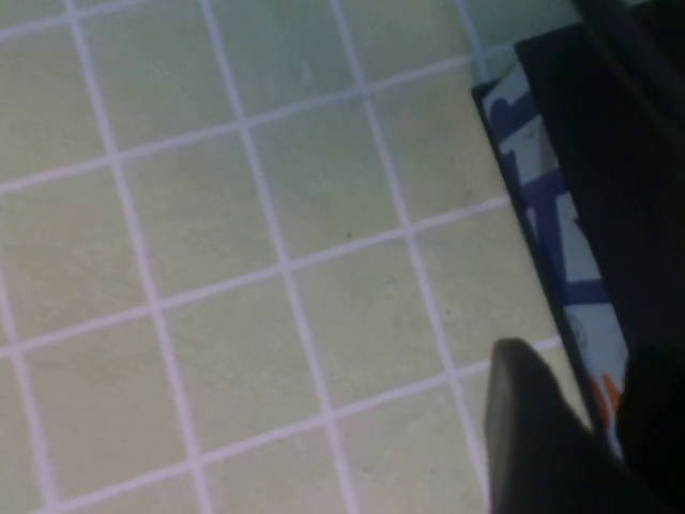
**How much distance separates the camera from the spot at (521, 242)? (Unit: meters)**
0.210

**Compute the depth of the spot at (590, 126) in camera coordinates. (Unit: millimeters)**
178

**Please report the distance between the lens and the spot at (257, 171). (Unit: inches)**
8.1

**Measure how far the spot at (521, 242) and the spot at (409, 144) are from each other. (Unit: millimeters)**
48

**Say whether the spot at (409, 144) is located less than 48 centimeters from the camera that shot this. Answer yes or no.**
Yes

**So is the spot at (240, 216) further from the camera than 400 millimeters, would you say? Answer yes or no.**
No

